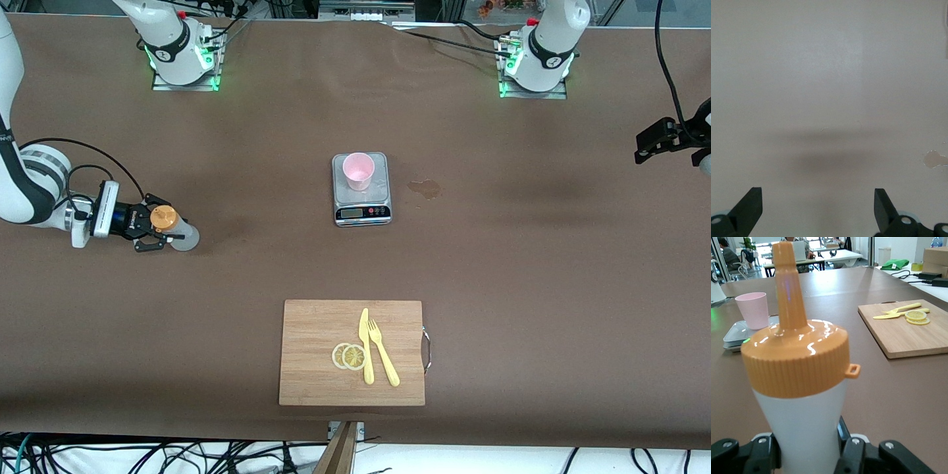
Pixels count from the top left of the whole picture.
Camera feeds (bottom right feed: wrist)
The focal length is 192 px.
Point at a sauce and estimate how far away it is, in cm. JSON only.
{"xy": [796, 385], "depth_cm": 7.9}
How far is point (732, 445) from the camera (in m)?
0.108
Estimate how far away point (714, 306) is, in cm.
92.9
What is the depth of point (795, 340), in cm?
8.1
